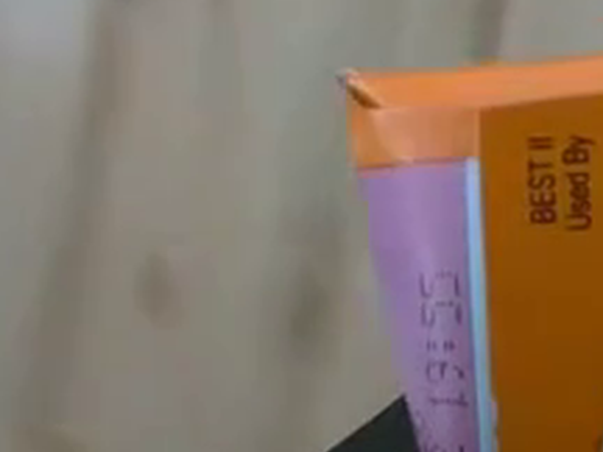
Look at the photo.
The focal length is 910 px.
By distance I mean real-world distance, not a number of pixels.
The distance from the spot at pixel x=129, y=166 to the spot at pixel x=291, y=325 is 10 cm.
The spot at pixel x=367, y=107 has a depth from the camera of 8 cm.
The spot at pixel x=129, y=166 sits 41 cm from the camera.
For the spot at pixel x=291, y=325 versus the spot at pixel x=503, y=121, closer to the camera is the spot at pixel x=503, y=121.
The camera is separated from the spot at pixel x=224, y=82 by 40 cm.
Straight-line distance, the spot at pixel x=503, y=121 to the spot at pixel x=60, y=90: 38 cm.
